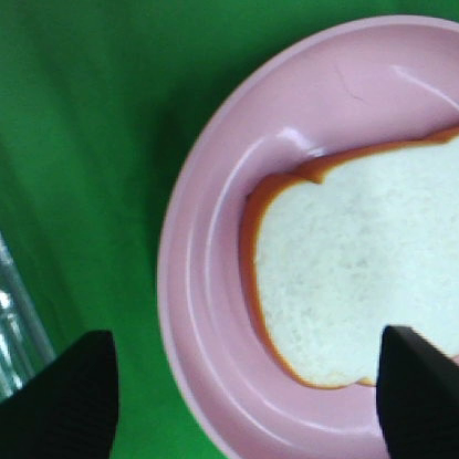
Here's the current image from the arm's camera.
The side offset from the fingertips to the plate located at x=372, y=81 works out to 5.6 centimeters right.
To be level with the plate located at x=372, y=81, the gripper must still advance 14.0 centimeters.
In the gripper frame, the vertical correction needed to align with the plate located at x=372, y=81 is 4.6 centimeters up.
